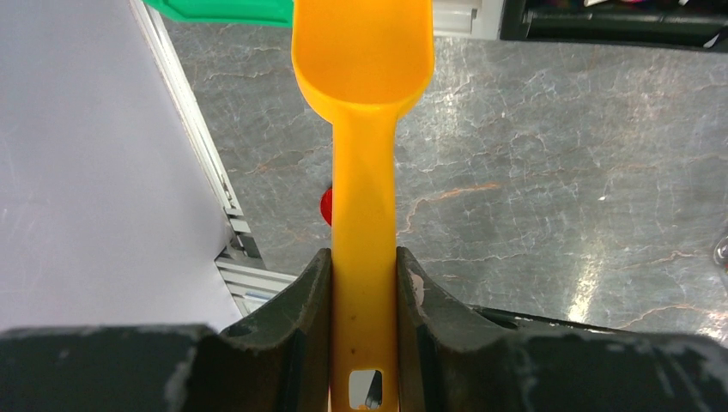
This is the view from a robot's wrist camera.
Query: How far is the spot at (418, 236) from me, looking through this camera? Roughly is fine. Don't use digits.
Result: three hundred eighty-two millimetres
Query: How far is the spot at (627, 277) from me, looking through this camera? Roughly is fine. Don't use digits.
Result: three hundred thirty-two millimetres
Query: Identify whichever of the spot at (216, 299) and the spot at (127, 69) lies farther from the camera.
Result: the spot at (216, 299)
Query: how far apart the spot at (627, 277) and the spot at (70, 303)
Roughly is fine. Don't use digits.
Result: five hundred twenty-two millimetres
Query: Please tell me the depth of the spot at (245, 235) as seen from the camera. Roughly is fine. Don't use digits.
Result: five hundred five millimetres
